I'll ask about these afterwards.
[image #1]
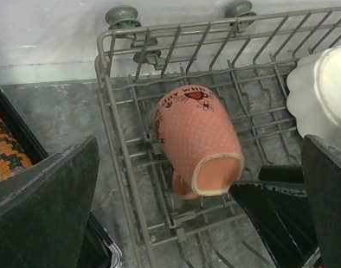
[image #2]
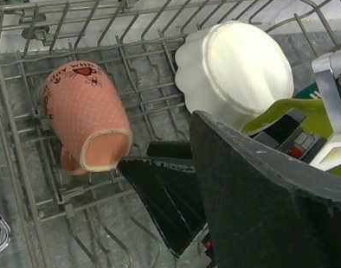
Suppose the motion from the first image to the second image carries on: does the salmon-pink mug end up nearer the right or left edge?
Left
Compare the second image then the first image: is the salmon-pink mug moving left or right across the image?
Right
